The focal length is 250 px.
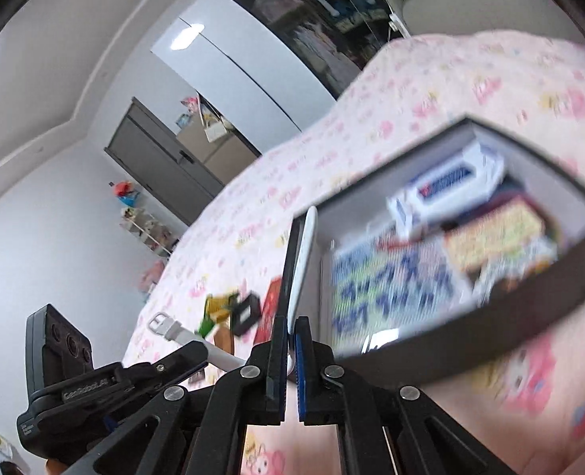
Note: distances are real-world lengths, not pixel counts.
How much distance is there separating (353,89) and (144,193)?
281.4 cm

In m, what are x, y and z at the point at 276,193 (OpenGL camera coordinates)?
(-0.051, 0.141, -0.777)

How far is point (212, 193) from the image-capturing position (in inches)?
110.71

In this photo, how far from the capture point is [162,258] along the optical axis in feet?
8.139

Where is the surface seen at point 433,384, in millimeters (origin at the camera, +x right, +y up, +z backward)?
(129, -129, -166)

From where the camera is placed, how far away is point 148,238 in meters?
2.454

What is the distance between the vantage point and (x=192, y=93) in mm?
1978

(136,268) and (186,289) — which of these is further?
(136,268)

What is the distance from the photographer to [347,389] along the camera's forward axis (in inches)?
2.52

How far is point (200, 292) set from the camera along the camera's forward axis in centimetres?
65.8

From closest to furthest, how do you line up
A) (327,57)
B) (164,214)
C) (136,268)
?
(327,57)
(136,268)
(164,214)

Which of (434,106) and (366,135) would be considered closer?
(434,106)

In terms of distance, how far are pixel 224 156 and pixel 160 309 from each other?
1665mm

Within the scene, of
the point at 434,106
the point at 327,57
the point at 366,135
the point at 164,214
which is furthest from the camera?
the point at 164,214

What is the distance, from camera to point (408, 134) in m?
0.462

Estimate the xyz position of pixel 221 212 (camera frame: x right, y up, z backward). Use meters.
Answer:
(-0.329, 0.119, -1.109)

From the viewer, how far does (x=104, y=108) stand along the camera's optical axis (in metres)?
2.051

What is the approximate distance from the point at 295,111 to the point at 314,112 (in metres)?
0.151

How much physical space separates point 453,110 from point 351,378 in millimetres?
518

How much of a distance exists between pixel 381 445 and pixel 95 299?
2.604 meters

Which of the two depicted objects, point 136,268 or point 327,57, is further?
point 136,268

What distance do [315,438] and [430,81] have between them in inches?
29.46

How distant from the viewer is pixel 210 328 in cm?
49.5
